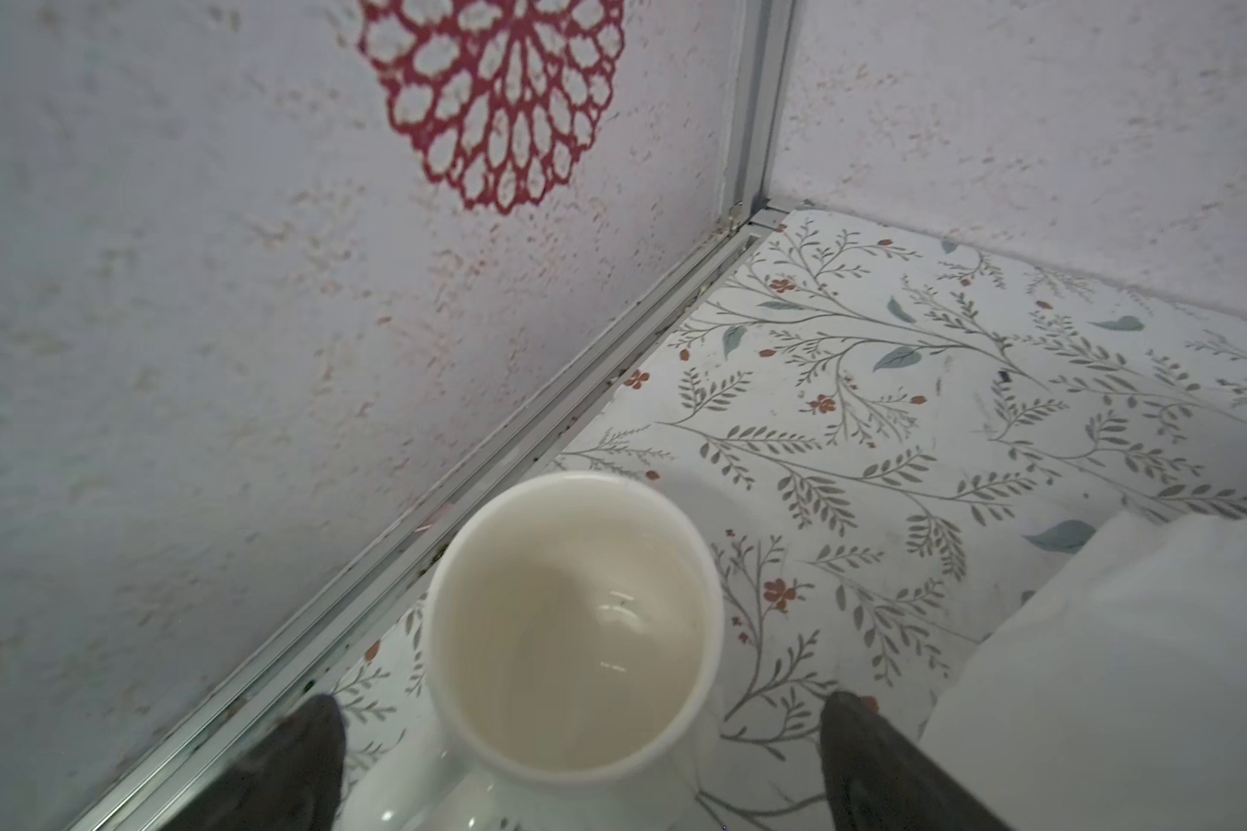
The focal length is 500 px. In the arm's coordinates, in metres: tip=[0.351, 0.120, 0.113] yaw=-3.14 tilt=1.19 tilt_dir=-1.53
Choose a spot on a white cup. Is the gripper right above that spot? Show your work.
White cup: pixel (573, 622)
Where the gripper would land: (607, 744)
Gap right in the image ≈ -0.020 m
Gap up in the image ≈ 0.058 m
Image right, in the arm's axes = (cos(yaw), sin(yaw)) = (cos(-3.14), sin(-3.14)) = (-1.000, -0.002)
Image up, in the arm's axes = (-sin(yaw), cos(yaw)) = (0.002, -1.000)
Move = gap right · image right + gap up · image up = -0.020 · (-1.000, -0.002) + 0.058 · (0.002, -1.000) = (0.020, -0.058) m
Target = tip + move = (0.351, 0.120) + (0.020, -0.058) = (0.371, 0.062) m
Length of the move = √(0.020² + (-0.058)²) = 0.061 m
Lined up (within 0.02 m)? 0.061 ≥ 0.02, so no
